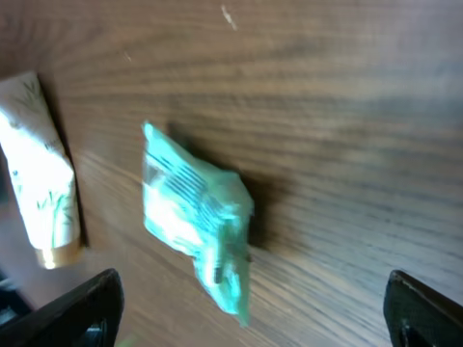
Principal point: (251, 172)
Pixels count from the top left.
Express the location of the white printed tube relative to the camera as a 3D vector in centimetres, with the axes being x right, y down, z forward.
-21.8, 0.0, 32.0
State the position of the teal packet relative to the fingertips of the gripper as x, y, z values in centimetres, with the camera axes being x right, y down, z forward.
-3.0, -1.8, 8.0
